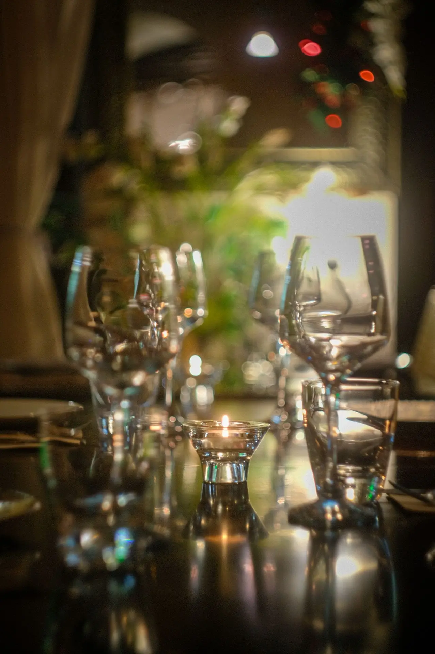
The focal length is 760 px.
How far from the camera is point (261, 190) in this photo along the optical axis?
12.3 feet

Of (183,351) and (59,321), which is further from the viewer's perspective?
(59,321)

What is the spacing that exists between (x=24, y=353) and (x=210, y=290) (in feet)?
2.91

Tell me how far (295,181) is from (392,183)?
0.59 metres

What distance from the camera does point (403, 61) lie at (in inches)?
151

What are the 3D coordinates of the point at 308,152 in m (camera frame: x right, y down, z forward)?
(0.49, -0.93, 4.04)

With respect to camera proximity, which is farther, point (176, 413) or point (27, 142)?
point (27, 142)

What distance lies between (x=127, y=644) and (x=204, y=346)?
2956 millimetres

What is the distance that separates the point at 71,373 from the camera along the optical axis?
1568 mm

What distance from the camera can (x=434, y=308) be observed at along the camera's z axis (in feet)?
9.20

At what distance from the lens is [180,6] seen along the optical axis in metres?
4.10

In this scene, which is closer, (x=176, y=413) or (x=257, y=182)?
(x=176, y=413)

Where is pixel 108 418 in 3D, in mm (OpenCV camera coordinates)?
(-129, 108, 891)

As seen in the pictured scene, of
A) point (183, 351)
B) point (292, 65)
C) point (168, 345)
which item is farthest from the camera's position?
point (292, 65)

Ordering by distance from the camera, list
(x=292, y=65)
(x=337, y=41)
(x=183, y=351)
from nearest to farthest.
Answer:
1. (x=183, y=351)
2. (x=337, y=41)
3. (x=292, y=65)

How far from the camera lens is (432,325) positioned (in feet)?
9.11

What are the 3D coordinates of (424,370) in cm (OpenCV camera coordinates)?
(70, 15, 254)

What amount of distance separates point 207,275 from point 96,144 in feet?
2.80

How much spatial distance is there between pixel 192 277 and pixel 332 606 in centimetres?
81

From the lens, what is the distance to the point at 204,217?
12.1ft

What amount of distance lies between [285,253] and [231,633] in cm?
371

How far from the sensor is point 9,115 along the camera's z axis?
3.51m

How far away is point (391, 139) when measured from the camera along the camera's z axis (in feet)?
13.1
